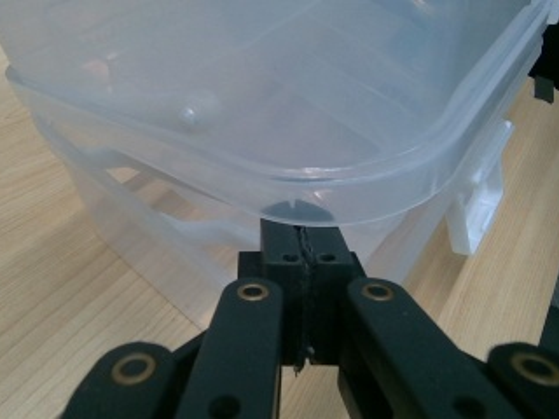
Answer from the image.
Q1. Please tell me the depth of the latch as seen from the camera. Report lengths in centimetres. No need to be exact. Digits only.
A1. 24

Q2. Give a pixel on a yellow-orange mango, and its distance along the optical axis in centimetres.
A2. Not in the image.

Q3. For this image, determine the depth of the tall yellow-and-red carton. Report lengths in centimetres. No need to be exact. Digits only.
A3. Not in frame.

